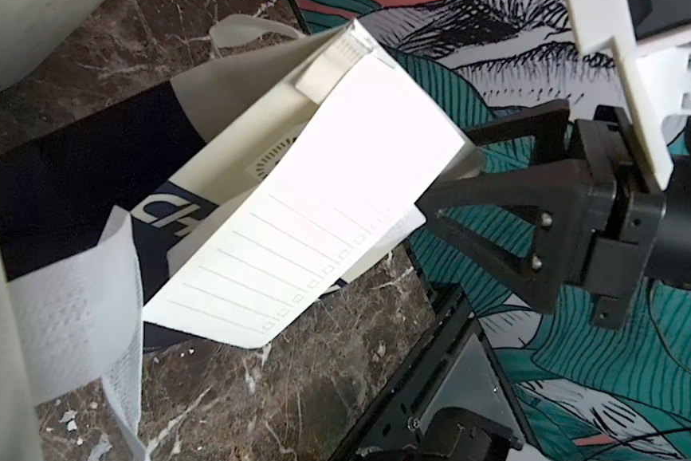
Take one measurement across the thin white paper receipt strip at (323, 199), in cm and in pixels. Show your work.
True span ≈ 12.9 cm
Opposite edges: (218, 340), (412, 81)
Span in the image = sqrt((412 - 218)^2 + (340 - 81)^2) = 324 px
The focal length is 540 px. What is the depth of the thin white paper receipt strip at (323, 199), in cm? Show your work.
Depth = focal length * true span / span in the image = 540 * 12.9 / 324 = 21.5 cm
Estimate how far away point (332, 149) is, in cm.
18.9
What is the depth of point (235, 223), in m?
0.190
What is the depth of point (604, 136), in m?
0.252
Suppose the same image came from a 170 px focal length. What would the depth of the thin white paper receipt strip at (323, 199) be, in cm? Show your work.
Depth = focal length * true span / span in the image = 170 * 12.9 / 324 = 6.8 cm
